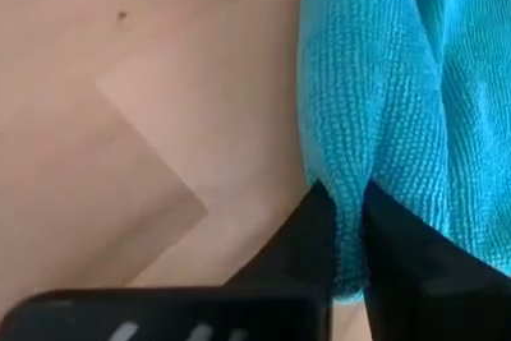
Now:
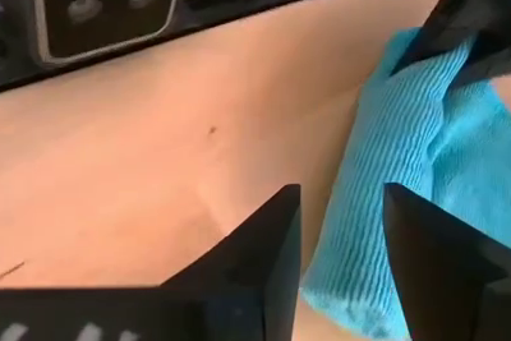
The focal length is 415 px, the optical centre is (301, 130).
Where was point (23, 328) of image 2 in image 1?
on the gripper
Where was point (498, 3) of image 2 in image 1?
out of view
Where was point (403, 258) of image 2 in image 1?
on the gripper
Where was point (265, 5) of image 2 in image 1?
out of view
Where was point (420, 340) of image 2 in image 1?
on the gripper
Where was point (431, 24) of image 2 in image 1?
out of view
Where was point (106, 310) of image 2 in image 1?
on the gripper
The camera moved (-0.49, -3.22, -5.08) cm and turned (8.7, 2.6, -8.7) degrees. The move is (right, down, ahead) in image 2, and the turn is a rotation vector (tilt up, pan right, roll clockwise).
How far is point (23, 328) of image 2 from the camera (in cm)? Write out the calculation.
Match in image 1: it moves with the camera, so can't triangulate
Estimated depth: about 3.6 cm
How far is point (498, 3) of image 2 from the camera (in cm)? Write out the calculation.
Match in image 1: out of view, so can't triangulate
Estimated depth: about 16.3 cm
